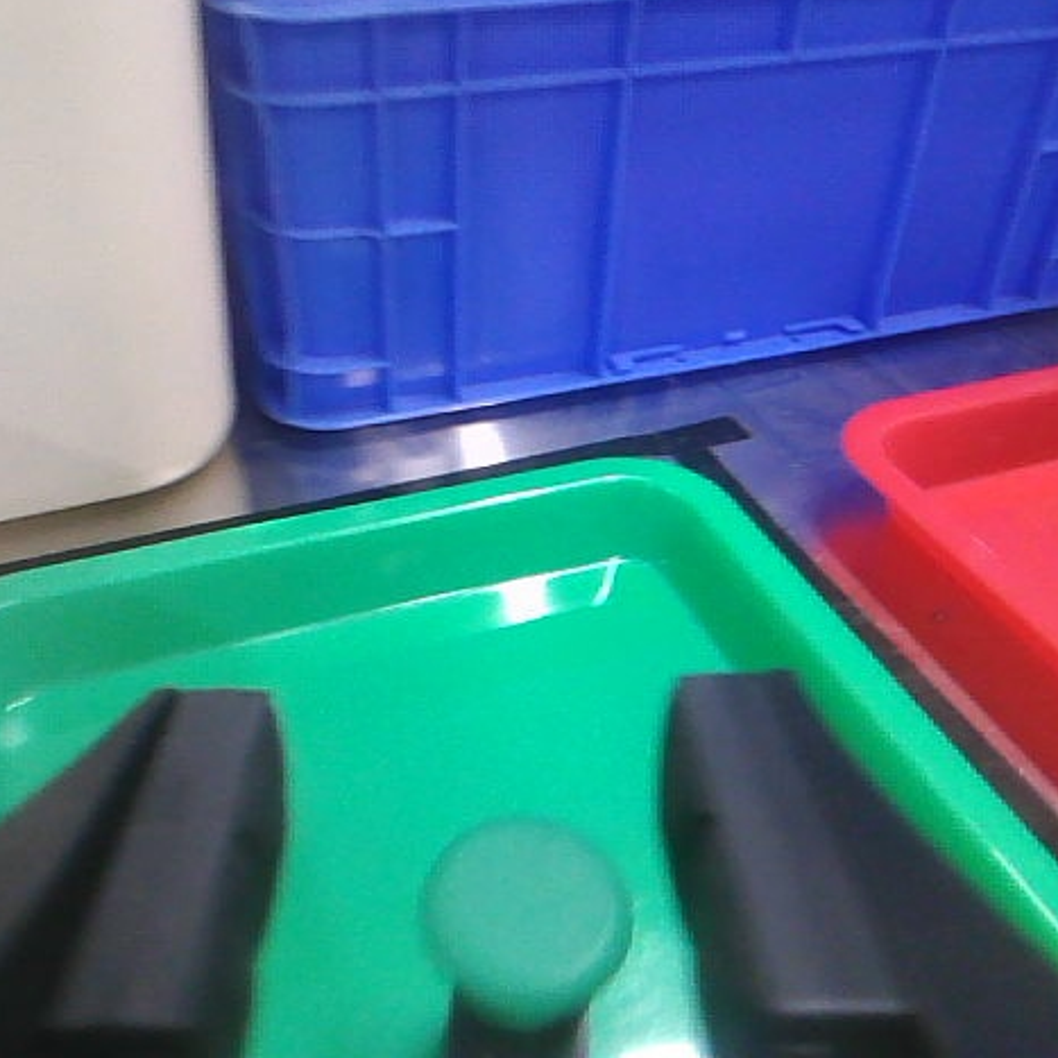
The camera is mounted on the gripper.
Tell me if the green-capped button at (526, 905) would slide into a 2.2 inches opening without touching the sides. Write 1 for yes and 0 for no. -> 1
